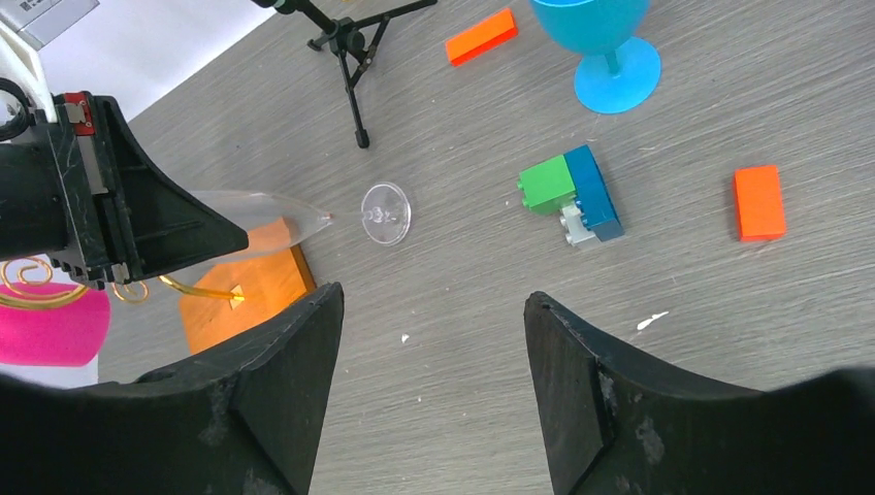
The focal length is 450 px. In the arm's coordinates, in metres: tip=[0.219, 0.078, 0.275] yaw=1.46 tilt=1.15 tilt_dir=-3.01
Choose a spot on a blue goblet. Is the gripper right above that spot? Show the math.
Blue goblet: pixel (590, 26)
Spot straight below the gripper: (587, 326)
Gap right in the picture ≈ 0.040 m
Gap up in the picture ≈ 0.180 m
Picture right, in the arm's axes = (cos(yaw), sin(yaw)) = (cos(1.46), sin(1.46)) = (0.111, 0.994)
Picture up, in the arm's axes = (-sin(yaw), cos(yaw)) = (-0.994, 0.111)
Move = gap right · picture right + gap up · picture up = 0.040 · (0.111, 0.994) + 0.180 · (-0.994, 0.111) = (-0.174, 0.060) m
Goal = tip + move = (0.219, 0.078) + (-0.174, 0.060) = (0.045, 0.138) m
Distance to move = √((-0.174)² + 0.060²) = 0.184 m
Lined up (within 0.02 m)? 0.184 ≥ 0.02, so no
